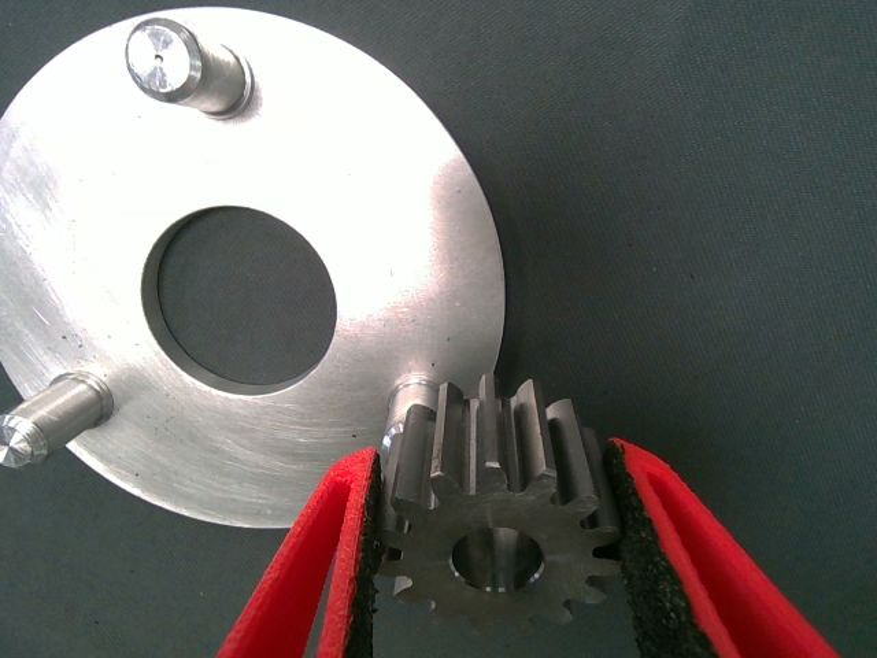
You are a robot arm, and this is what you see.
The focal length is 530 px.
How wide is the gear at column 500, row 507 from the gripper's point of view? 36 mm
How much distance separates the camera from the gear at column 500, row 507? 79 mm
